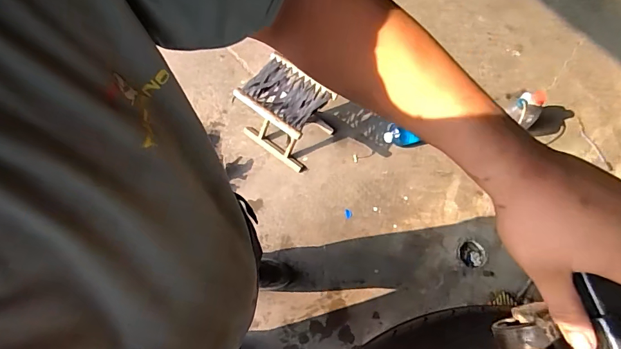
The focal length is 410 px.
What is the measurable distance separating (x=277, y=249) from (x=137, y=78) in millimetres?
1279

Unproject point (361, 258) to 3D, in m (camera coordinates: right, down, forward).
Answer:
(0.190, 0.311, 1.508)

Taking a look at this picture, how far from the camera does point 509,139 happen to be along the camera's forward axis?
30.3 centimetres

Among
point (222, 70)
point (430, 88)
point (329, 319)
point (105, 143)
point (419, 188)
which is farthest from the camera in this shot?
point (222, 70)

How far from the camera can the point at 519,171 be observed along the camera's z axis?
0.980 ft

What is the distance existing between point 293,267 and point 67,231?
50.14 inches

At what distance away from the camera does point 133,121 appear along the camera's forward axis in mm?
266

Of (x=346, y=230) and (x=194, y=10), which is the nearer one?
(x=194, y=10)

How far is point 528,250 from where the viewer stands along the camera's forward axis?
307mm

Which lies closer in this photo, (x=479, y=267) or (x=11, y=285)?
(x=11, y=285)

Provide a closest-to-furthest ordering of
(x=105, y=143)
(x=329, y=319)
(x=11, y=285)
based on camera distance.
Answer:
(x=11, y=285)
(x=105, y=143)
(x=329, y=319)

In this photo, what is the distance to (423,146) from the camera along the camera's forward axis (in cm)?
165.5

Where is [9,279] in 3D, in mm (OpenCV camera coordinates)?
(-150, 53, 204)

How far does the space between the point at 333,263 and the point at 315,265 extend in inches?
2.67

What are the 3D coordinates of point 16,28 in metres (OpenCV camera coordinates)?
(-0.137, -0.068, 0.191)

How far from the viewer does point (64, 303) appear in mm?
235

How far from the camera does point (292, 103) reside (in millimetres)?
1446

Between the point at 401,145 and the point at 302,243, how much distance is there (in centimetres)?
56.4

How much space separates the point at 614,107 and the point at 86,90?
81.91 inches

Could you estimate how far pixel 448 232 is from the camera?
1.54 meters

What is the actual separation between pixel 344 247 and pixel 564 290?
4.064ft

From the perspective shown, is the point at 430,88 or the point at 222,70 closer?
the point at 430,88

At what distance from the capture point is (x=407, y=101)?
33.2 centimetres
